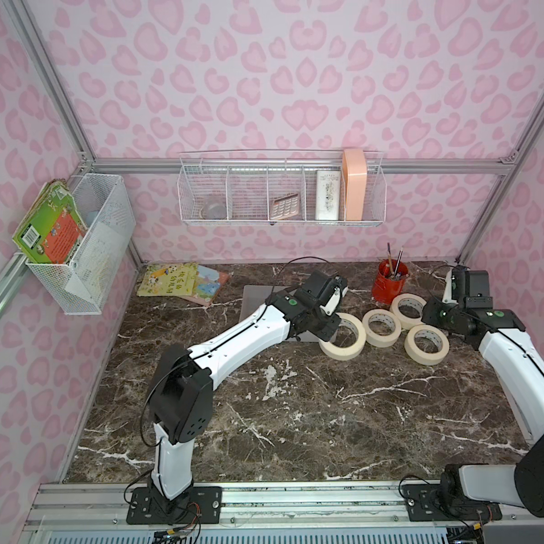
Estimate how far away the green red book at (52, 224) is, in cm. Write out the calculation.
Actual size ≈ 13.9 cm
Edges: (27, 208), (78, 241)
Size in the image = sqrt((78 - 27)^2 + (241 - 208)^2) = 61 px
Focal length ≈ 340 px
Depth = focal length * actual size / size in the image = 340 * 13.9 / 61 = 77.5 cm
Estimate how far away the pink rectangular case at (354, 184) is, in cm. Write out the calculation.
Actual size ≈ 18.1 cm
Edges: (354, 149), (354, 220)
Size in the image = 220 - 149 = 71 px
Depth = focal length * actual size / size in the image = 340 * 18.1 / 71 = 86.7 cm
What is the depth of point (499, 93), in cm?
84.9
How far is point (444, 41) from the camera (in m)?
0.77
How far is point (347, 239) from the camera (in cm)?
121.1
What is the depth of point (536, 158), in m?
0.92
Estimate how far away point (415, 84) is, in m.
0.84
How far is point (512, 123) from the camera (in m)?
0.91
